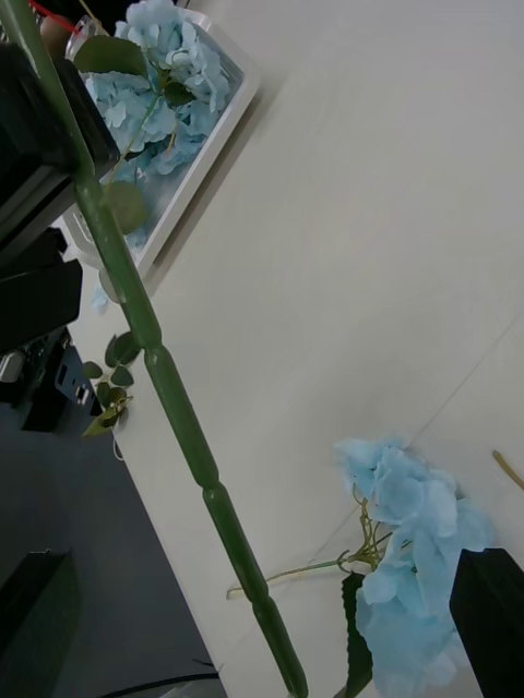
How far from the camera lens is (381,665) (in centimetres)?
26.4

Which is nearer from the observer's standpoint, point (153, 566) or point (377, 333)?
point (377, 333)

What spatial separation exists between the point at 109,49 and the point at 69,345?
2036mm

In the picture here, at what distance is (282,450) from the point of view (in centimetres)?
45.0

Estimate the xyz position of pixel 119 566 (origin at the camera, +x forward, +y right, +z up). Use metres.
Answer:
(1.852, -0.595, -0.942)

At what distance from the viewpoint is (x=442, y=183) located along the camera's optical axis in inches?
15.51

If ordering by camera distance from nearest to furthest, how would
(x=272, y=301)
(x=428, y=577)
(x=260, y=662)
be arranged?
(x=428, y=577), (x=260, y=662), (x=272, y=301)

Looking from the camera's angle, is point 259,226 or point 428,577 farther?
point 259,226

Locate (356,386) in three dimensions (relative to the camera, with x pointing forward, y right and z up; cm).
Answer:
(40.9, 9.5, -3.4)

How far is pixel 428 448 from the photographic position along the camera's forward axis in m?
0.35

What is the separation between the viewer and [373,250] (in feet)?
1.41

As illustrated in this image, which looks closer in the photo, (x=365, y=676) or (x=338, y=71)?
(x=365, y=676)

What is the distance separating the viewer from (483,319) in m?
0.34

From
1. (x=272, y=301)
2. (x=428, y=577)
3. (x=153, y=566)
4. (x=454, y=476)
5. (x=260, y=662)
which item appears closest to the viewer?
(x=428, y=577)

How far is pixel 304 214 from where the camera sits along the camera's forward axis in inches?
19.91

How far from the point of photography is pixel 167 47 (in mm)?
546

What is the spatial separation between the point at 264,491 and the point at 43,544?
7.867ft

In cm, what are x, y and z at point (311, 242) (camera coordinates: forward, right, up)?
(48.8, 6.3, 12.3)

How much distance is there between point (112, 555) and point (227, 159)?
1841mm

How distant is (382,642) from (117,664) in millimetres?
1946

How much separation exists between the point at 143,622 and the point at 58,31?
1.89m

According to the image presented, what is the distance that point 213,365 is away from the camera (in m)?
0.55

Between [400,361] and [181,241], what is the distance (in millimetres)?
418
